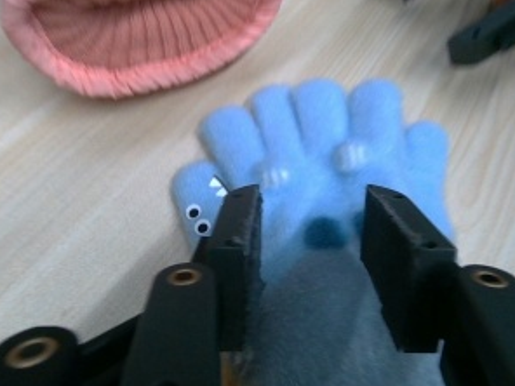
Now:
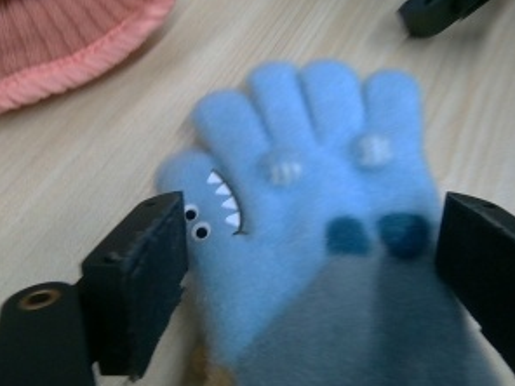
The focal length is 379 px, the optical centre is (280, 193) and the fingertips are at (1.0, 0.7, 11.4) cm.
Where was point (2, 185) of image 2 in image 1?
[109, 159]
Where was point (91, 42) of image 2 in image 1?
[196, 49]
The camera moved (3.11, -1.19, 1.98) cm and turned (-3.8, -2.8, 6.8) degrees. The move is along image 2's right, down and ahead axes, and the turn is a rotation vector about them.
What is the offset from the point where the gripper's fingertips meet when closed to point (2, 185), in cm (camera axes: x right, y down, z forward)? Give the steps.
Match in image 1: (109, 159)
Lens distortion: small
Corrected for the turn = (109, 159) rotated by (3.8, 2.8, -6.8) degrees = (126, 154)
Shift in x = 126 - 2 = 124 px
Pixels from centre = 126 - 280 = -154 px
Depth = (focal length * move right - pixels from centre * move ahead) / shift = (379 * 3.11 - (-154) * 1.98) / 124 = (1178.69 - (-304.92)) / 124 = 1483.61 / 124 = 12.0 cm
Right of the camera = (x - centre x) * depth / focal length = (2 - 280) * 12.0 / 379 = -8.8 cm
Down from the camera = (y - centre y) * depth / focal length = (185 - 193) * 12.0 / 379 = -0.3 cm
Offset = (right, down, depth) - fingertips = (-8.8, -0.3, 12.0) - (1.0, 0.7, 11.4) = (-9.8, -1.0, 0.6) cm
Is that point where the fingertips would close? no
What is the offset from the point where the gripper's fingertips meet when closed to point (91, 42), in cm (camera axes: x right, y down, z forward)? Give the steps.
Match in image 1: (196, 49)
Lens distortion: small
Corrected for the turn = (196, 49) rotated by (3.8, 2.8, -6.8) degrees = (195, 31)
Shift in x = 195 - 91 = 104 px
Pixels from centre = 195 - 280 = -85 px
Depth = (focal length * move right - pixels from centre * move ahead) / shift = (379 * 3.11 - (-85) * 1.98) / 104 = (1178.69 - (-168.3)) / 104 = 1346.99 / 104 = 13.0 cm
Right of the camera = (x - centre x) * depth / focal length = (91 - 280) * 13.0 / 379 = -6.5 cm
Down from the camera = (y - centre y) * depth / focal length = (42 - 193) * 13.0 / 379 = -5.2 cm
Offset = (right, down, depth) - fingertips = (-6.5, -5.2, 13.0) - (1.0, 0.7, 11.4) = (-7.5, -5.9, 1.6) cm
Is that point where the fingertips would close? no
